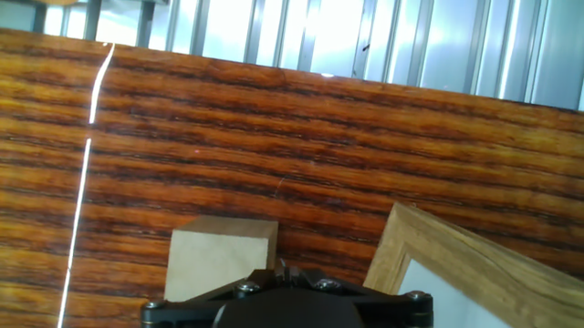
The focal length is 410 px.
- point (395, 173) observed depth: 11.6 inches
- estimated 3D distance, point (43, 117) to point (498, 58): 13.0 inches
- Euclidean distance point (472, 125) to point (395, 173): 2.5 inches
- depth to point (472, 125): 11.5 inches
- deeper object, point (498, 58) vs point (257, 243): point (498, 58)
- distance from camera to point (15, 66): 11.9 inches
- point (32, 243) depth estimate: 12.0 inches
